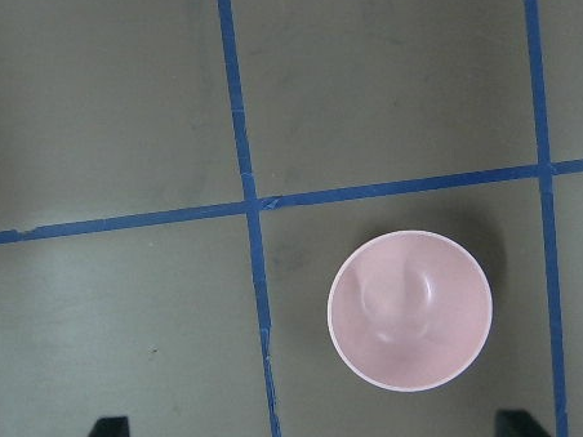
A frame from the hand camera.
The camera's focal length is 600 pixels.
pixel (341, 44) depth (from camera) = 468 millimetres
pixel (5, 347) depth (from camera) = 483 millimetres
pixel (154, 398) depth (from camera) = 494 millimetres
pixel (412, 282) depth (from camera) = 489 millimetres
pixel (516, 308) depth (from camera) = 502 millimetres
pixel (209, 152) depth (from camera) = 473 millimetres
